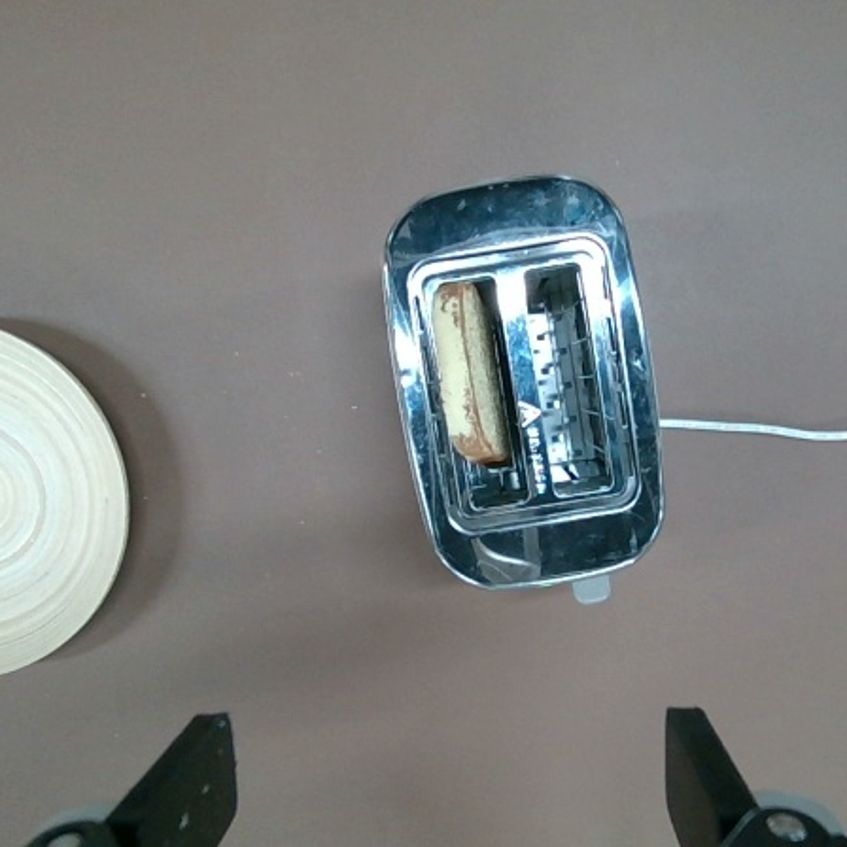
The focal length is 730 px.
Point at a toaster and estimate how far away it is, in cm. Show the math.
Position in the image: (524, 379)
Edge pixels: (490, 184), (559, 582)
Size in pixels = sqrt((559 - 490)^2 + (582 - 184)^2) = 404 px
Physical size: about 24.5 cm
Distance = focal length * physical size / size in pixels = 730 * 24.5 / 404 = 44.3 cm
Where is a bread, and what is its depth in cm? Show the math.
Position in the image: (467, 369)
Edge pixels: (452, 284), (481, 464)
Size in pixels = sqrt((481 - 452)^2 + (464 - 284)^2) = 182 px
Physical size: about 11.0 cm
Distance = focal length * physical size / size in pixels = 730 * 11.0 / 182 = 44.1 cm
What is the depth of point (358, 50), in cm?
59.7
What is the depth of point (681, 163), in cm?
60.6
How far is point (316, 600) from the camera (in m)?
0.645
